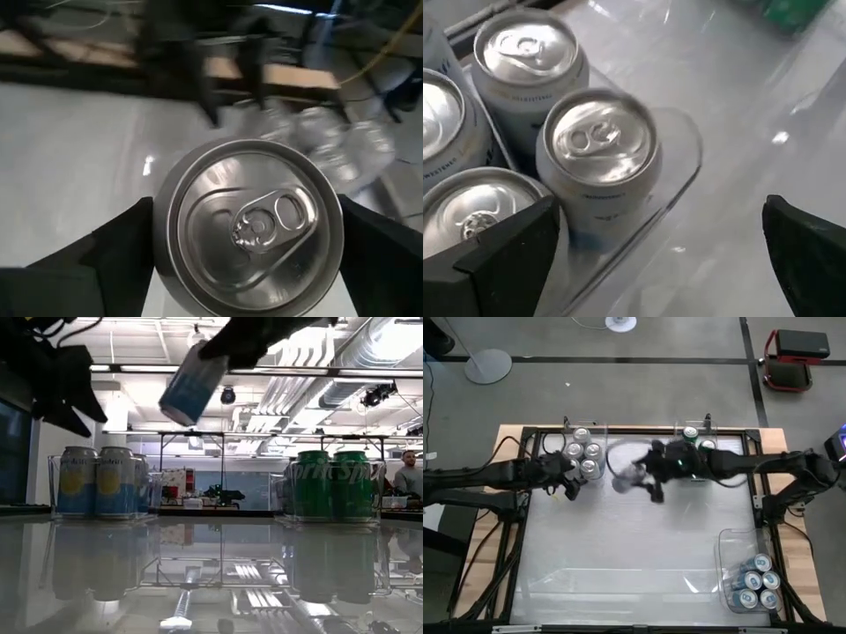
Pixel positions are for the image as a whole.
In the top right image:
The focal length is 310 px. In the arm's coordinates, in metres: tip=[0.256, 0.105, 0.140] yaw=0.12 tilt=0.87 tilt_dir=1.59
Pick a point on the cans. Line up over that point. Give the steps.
Cans: at (598, 147)
Spot straight below the gripper: (624, 280)
Offset right in the image ≈ -0.024 m
Offset up in the image ≈ 0.040 m
Image right, in the arm's axes = (cos(yaw), sin(yaw)) = (cos(0.12), sin(0.12)) = (0.993, 0.120)
Image up, in the arm's axes = (-sin(yaw), cos(yaw)) = (-0.120, 0.993)
Move = offset right × image right + offset up × image up = -0.024 × (0.993, 0.120) + 0.040 × (-0.120, 0.993) = (-0.029, 0.037) m
Target = tip + move = (0.256, 0.105) + (-0.029, 0.037) = (0.227, 0.142) m
Distance to move = √((-0.029)² + 0.037²) = 0.047 m
Lined up already (within 0.02 m)? 0.047 ≥ 0.02, so no
